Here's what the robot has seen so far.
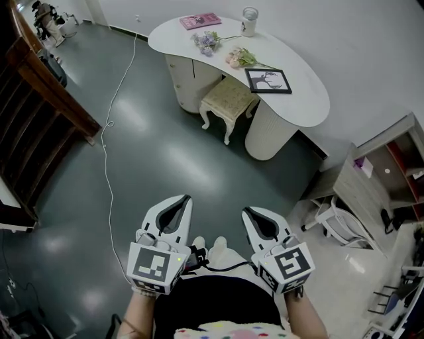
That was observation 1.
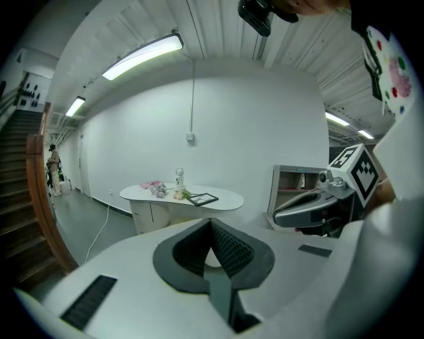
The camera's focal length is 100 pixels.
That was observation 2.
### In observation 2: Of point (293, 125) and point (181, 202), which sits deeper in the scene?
point (293, 125)

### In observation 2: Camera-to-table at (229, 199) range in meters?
0.765 m

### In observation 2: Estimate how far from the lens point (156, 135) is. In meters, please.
1.216 m

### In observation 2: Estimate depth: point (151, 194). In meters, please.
0.794 m

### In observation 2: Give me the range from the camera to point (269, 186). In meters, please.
1.064 m

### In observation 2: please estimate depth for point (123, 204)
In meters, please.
1.461 m

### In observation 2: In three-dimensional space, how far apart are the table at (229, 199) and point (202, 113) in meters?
1.004 m

